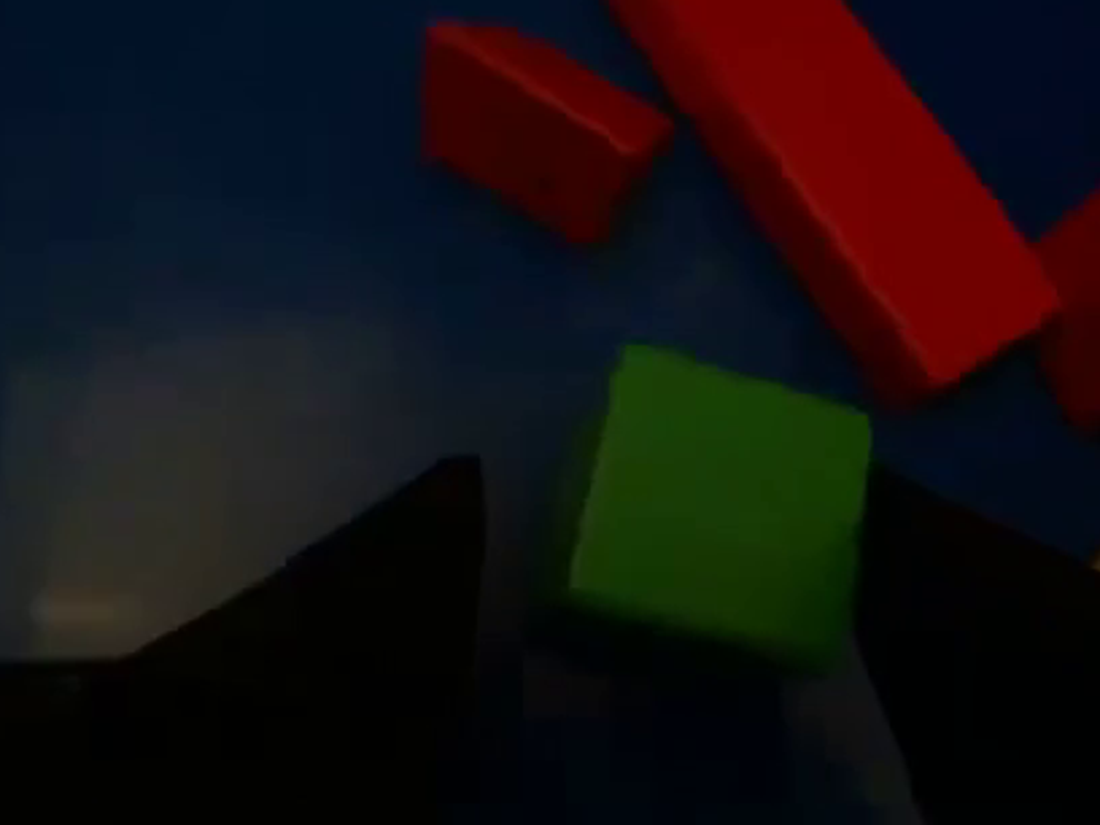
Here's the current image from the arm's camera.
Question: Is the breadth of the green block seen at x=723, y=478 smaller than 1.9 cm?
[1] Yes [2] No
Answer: 2

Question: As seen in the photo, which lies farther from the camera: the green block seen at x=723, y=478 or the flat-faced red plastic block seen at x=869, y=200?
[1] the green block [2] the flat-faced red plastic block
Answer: 2

